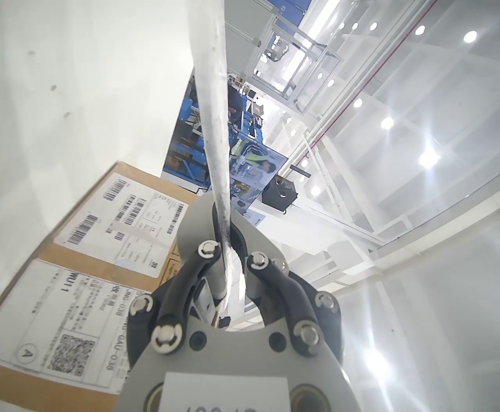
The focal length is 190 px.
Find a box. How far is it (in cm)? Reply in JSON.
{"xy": [66, 302], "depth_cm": 13.7}
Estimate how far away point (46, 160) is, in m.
0.115
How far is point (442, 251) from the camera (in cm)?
265.6
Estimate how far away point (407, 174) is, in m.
3.308
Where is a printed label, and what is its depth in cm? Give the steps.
Location: (127, 225)
Edges: (83, 206), (171, 244)
Size in pixels = sqrt((171 - 83)^2 + (244 - 206)^2) = 96 px
Actual size: about 9.4 cm
Distance = focal length * actual size / size in pixels = 190 * 9.4 / 96 = 18.6 cm
